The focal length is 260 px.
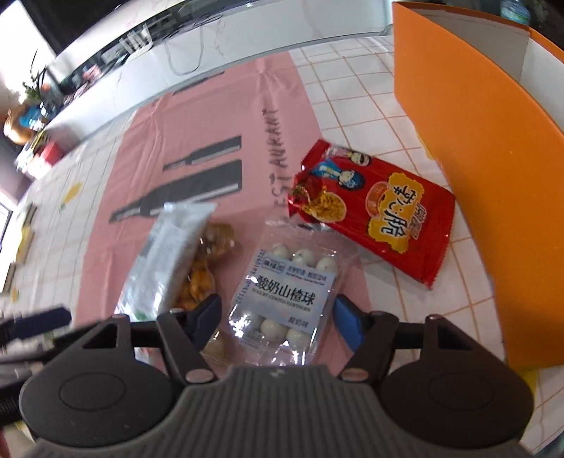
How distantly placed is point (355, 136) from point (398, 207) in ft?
0.34

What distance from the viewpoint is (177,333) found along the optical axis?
0.251ft

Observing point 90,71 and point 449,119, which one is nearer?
point 449,119

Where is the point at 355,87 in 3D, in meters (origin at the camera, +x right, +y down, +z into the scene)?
(0.094, -0.183, 0.275)

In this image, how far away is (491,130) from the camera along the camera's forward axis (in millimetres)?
108

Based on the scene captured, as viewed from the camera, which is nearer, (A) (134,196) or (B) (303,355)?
(B) (303,355)

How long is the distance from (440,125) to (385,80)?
14.4cm

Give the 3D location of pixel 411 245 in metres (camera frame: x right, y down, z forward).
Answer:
(0.084, 0.005, 0.151)

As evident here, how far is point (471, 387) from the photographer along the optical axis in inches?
1.71

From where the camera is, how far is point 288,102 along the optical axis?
0.943 ft

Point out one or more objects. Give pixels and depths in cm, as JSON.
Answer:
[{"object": "orange box", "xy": [486, 197], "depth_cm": 13.4}]

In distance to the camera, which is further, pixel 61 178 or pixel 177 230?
pixel 61 178

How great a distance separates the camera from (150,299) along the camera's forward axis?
0.16 m

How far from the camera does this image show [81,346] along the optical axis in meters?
0.06

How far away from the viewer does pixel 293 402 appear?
0.159 feet

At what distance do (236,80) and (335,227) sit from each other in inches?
12.42

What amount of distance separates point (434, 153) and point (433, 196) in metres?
0.06

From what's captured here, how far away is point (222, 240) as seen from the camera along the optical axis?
0.19 m
